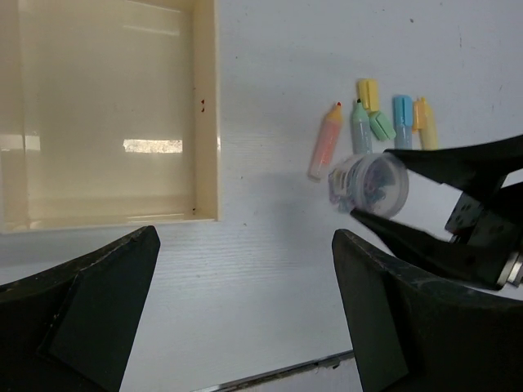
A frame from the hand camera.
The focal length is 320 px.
Is 6.1 inches more than the distance from the fingertips to the shallow beige wooden tray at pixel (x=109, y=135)? Write 1 for yes and 0 for no.
Answer:
0
